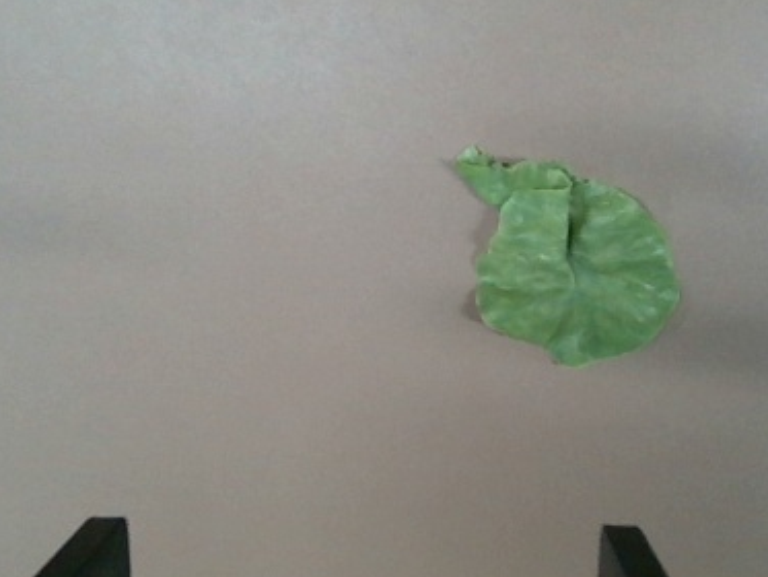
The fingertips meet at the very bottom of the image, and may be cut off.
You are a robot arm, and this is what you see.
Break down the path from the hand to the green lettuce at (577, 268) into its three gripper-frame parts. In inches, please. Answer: right: 4.0in, up: 1.3in, forward: 11.5in
